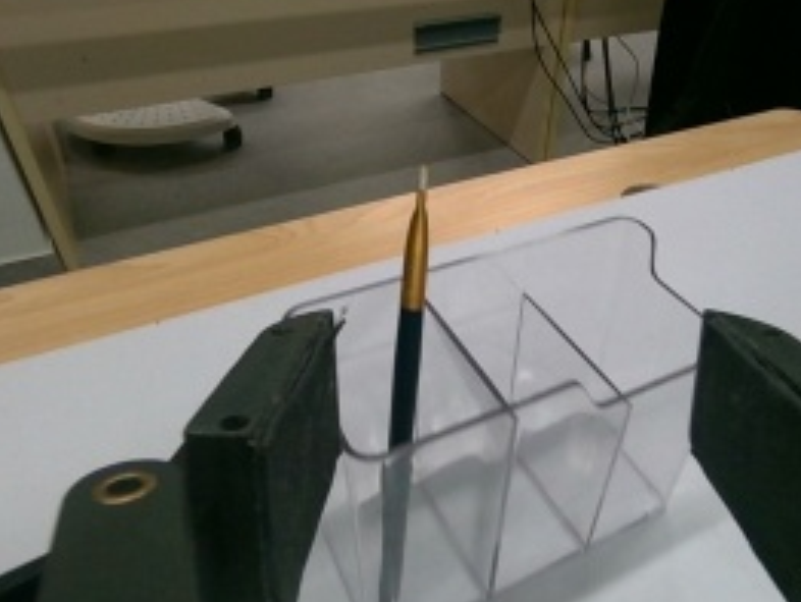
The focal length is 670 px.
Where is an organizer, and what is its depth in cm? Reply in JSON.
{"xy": [542, 456], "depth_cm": 18.8}
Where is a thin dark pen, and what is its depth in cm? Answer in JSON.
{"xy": [395, 478], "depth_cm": 16.1}
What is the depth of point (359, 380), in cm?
20.1
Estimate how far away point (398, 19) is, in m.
1.372
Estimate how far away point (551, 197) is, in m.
0.485
